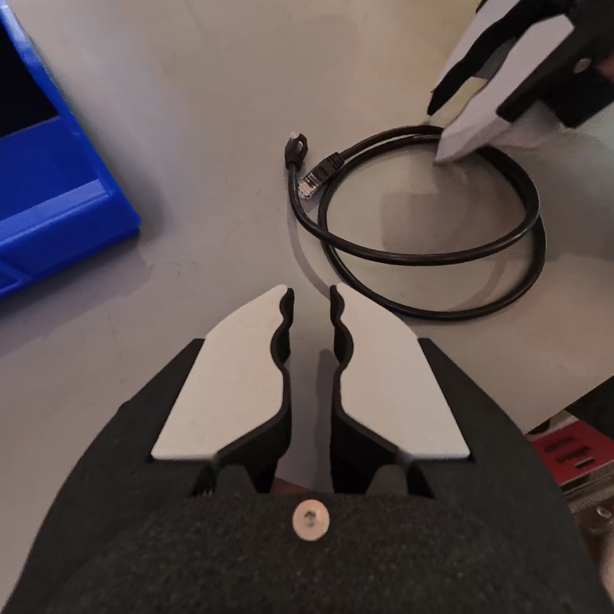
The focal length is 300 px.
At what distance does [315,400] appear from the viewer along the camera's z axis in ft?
0.538

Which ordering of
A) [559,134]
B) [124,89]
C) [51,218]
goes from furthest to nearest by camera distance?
[124,89]
[559,134]
[51,218]

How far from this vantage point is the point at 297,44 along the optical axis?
0.278m

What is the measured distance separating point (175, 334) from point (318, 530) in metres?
0.152

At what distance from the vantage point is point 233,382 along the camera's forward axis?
80mm

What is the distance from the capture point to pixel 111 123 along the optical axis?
243mm

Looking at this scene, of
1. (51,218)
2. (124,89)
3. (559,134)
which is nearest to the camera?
(51,218)

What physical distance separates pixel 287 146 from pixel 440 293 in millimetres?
146

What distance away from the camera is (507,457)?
60 mm

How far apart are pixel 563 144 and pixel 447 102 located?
0.312 feet

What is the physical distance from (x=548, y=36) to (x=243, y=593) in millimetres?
236

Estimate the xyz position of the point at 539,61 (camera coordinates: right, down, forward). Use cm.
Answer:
(11.5, -12.1, 14.7)

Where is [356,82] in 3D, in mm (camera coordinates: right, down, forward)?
(43, -192, 259)

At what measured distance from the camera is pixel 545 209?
0.208m

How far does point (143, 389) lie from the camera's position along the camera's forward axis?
0.256 ft

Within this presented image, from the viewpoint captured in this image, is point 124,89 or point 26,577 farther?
point 124,89

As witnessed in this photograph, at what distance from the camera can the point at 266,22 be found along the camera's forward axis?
0.952 feet

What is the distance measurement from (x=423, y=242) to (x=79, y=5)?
399 mm

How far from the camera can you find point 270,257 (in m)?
0.197

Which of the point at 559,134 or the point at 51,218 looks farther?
the point at 559,134

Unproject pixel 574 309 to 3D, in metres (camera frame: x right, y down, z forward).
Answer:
(0.165, 0.002, 0.181)

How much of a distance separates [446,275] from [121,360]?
20.2 centimetres

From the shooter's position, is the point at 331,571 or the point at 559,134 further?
the point at 559,134
